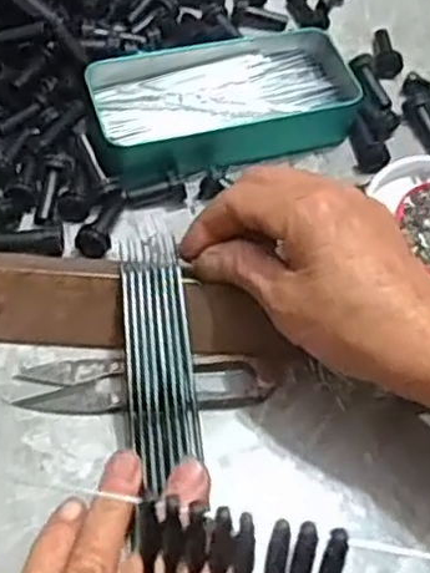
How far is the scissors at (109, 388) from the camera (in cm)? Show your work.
Edges: (18, 398), (273, 391)
Physical span parallel to the image plane ≈ 11.9 cm
Apparent span = √((273 - 18)² + (398 - 391)²) = 255 px
Focal length ≈ 800 px
Distance from the camera = focal length · physical span / apparent span = 800 · 11.9 / 255 = 37.3 cm
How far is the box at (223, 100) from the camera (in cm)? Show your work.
Edges: (90, 131), (355, 78)
Physical span parallel to the image plane ≈ 15.8 cm
Apparent span = √((355 - 90)² + (131 - 78)²) = 270 px
Distance from the camera = focal length · physical span / apparent span = 800 · 15.8 / 270 = 46.8 cm
